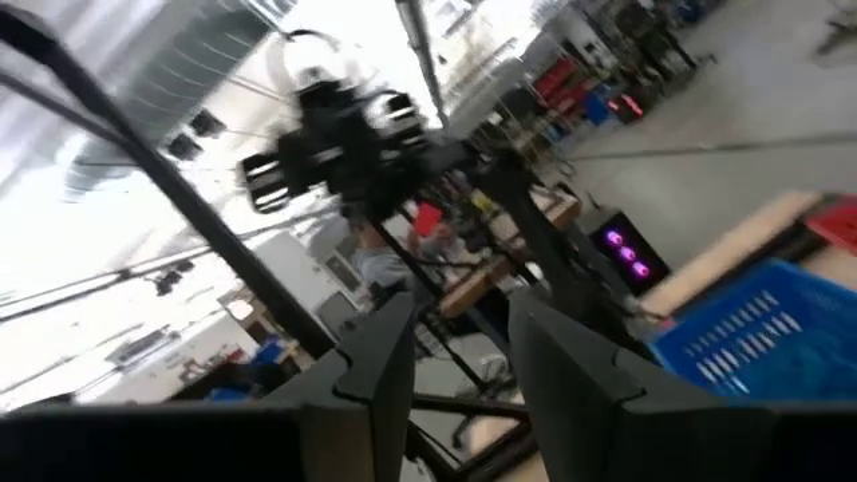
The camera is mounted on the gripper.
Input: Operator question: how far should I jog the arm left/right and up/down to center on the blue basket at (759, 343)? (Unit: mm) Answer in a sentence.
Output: Translate 244 millimeters to the right and 136 millimeters down.
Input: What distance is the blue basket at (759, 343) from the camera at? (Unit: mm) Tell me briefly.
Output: Somewhere near 330 millimeters.
